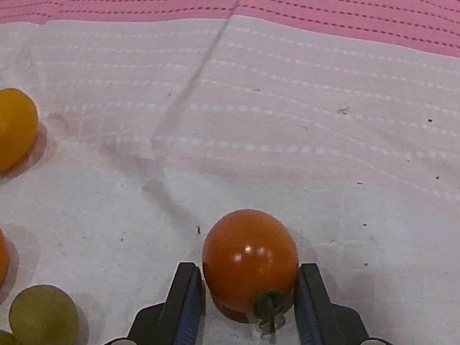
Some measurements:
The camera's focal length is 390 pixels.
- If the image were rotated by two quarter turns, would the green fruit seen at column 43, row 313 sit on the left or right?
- Right
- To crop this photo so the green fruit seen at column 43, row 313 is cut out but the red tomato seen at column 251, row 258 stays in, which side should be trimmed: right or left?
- Left
